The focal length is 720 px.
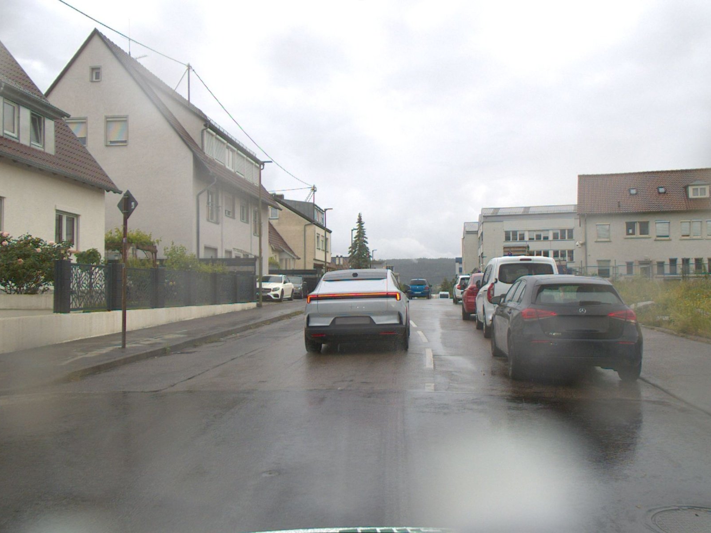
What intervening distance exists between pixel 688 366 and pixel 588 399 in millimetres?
2398

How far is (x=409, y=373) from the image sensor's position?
10577 mm

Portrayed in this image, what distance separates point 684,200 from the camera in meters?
62.4

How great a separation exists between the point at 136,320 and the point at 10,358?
617 centimetres

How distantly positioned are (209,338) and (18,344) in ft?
16.4

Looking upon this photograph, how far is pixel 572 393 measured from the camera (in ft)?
31.3

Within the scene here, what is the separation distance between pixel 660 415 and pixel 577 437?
77.9 inches

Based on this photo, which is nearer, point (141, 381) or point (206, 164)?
point (141, 381)

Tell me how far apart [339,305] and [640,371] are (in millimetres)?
5116

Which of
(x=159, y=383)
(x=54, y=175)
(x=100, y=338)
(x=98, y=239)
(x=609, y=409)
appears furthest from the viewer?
(x=98, y=239)

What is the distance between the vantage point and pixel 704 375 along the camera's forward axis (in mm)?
10097

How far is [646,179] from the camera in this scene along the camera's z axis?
66829 millimetres

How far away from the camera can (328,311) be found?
12.6 m

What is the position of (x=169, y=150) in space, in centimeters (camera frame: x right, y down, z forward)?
(-894, -531, 3441)

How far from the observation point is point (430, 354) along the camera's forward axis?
13.1m

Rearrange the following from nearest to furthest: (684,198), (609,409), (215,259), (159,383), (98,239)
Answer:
(609,409) < (159,383) < (98,239) < (215,259) < (684,198)

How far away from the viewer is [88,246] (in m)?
24.9

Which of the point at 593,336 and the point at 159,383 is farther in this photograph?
the point at 159,383

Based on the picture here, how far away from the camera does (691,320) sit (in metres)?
15.8

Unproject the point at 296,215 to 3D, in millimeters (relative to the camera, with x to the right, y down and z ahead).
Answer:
(-5657, -4699, 68966)

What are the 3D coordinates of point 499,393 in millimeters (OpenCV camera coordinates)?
(1800, 1513, 8975)

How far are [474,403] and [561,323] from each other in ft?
6.95

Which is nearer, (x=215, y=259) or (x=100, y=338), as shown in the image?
(x=100, y=338)
